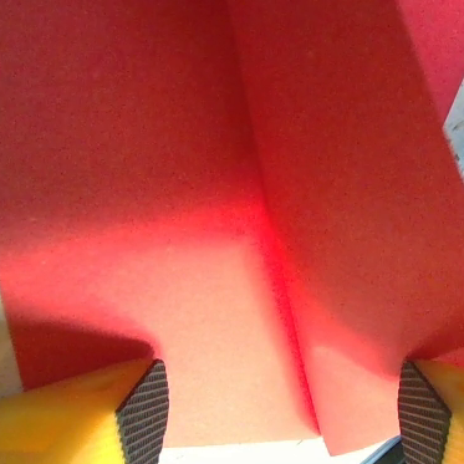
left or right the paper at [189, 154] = Left.
